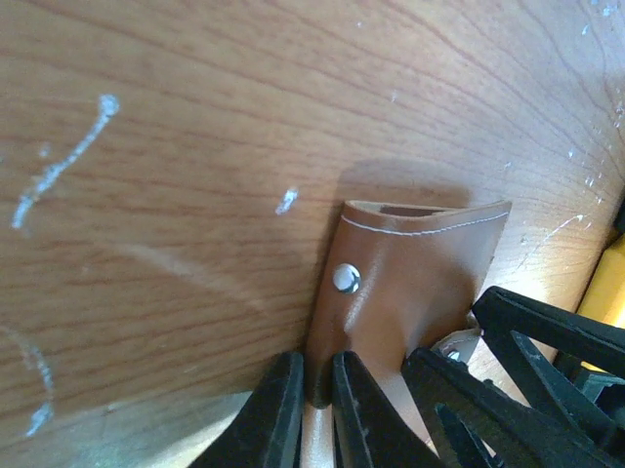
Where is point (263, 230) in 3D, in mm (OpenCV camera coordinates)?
(-9, -1, 75)

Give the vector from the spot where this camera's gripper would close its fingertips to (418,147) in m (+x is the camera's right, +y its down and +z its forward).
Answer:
(0.027, -0.057, 0.003)

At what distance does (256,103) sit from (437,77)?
51 millimetres

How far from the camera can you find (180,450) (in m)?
0.083

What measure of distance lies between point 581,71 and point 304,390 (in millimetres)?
160

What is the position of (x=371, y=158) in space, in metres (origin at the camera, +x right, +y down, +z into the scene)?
(0.014, -0.018, 0.087)

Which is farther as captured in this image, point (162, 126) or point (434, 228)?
point (434, 228)

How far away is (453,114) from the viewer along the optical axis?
0.102 metres

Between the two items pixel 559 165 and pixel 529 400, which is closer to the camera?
pixel 529 400

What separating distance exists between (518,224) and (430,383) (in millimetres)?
98

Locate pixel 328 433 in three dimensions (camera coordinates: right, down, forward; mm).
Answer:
(5, 53, 101)

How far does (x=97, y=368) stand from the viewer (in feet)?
0.205

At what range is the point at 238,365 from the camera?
85mm

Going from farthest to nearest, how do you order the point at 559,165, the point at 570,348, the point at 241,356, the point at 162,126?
the point at 559,165
the point at 570,348
the point at 241,356
the point at 162,126

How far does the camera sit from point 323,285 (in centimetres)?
8.9

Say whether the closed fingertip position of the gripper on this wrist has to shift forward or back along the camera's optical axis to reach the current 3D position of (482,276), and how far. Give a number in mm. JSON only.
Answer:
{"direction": "forward", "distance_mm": 38}

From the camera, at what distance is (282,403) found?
0.070 m

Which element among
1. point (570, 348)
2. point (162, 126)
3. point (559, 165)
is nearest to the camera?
point (162, 126)

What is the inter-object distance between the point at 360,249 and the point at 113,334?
4.9 centimetres

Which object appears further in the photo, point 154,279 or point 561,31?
point 561,31

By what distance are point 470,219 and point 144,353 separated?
0.087 metres

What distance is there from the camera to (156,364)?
0.231 feet

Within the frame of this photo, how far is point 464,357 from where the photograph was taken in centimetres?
14.2

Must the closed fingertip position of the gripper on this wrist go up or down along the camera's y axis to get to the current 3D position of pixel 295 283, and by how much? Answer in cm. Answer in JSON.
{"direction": "up", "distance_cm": 2.4}

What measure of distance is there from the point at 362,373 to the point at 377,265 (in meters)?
0.023

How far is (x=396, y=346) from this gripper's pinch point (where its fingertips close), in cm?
2.7

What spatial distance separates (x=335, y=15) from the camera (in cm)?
6.6
